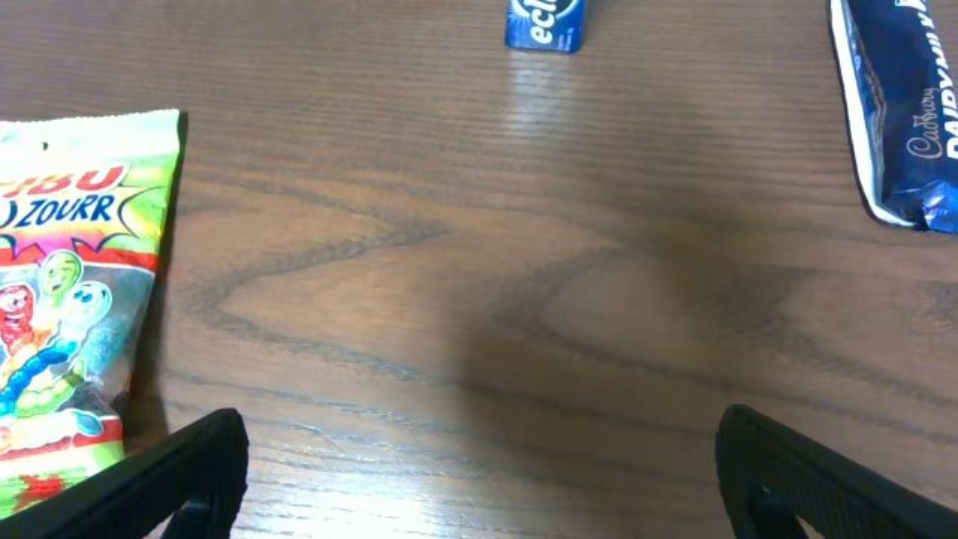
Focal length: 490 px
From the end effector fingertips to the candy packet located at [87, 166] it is 247 mm.
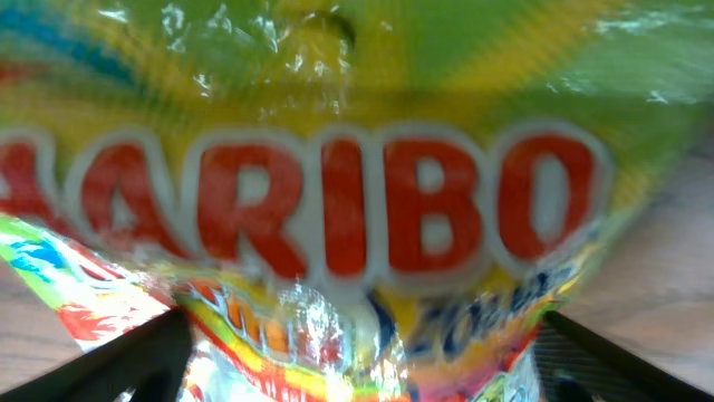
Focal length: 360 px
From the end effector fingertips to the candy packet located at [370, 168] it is 49 mm.
